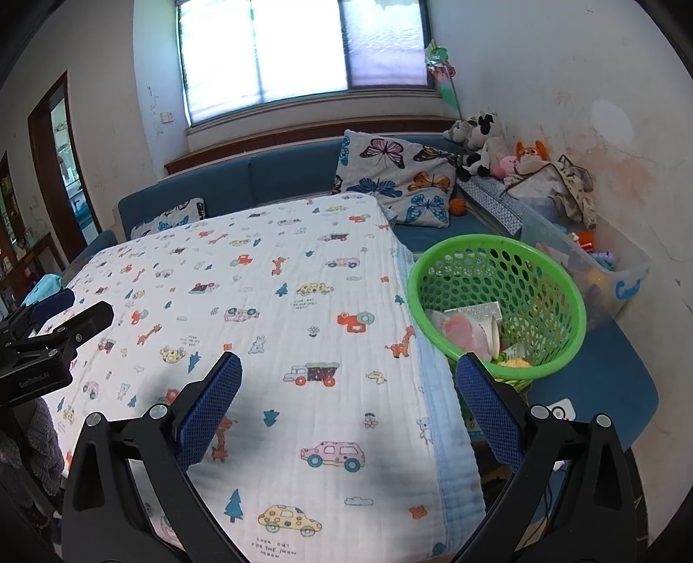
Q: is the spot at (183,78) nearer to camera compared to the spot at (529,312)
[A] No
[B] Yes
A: [A] No
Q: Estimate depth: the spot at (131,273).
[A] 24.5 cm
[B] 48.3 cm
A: [B] 48.3 cm
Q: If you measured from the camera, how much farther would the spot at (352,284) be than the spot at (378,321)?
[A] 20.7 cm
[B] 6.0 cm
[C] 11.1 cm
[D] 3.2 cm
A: [B] 6.0 cm
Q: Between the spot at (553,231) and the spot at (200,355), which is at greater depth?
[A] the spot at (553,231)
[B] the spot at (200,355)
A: [A] the spot at (553,231)
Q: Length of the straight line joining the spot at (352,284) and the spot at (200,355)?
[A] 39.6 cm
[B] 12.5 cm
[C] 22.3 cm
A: [C] 22.3 cm
